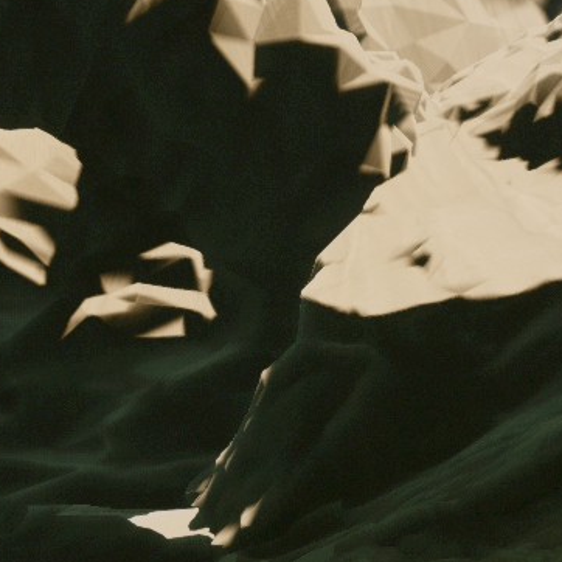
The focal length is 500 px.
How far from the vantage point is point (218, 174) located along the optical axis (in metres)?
11.8

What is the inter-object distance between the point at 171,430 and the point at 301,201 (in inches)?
275

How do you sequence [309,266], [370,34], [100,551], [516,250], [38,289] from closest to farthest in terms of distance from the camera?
1. [516,250]
2. [38,289]
3. [309,266]
4. [100,551]
5. [370,34]

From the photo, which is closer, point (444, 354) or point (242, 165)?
point (444, 354)

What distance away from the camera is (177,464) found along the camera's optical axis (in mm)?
15180

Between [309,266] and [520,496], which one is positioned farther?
[520,496]

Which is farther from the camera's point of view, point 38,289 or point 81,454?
point 81,454

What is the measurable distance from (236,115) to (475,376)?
7.38 m

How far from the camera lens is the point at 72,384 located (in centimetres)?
1157

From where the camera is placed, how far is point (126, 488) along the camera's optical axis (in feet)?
51.4

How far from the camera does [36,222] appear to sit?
9.85 meters

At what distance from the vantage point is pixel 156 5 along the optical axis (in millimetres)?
10392

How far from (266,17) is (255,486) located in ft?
32.1

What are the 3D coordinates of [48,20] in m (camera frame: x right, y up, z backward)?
(-5.27, 5.88, -10.55)

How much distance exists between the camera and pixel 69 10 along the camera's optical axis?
10.6 metres

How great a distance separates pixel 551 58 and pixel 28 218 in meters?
13.1

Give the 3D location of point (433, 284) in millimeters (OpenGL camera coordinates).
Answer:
(2092, -34, -7065)

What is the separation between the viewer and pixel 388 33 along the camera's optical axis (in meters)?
18.0

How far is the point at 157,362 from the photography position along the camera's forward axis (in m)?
11.7

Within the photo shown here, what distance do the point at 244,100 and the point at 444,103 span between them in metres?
7.02

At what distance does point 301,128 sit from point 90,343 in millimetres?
6813

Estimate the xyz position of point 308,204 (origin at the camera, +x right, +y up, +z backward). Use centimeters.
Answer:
(62, 188, -1199)

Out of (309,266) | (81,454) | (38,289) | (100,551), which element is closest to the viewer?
(38,289)
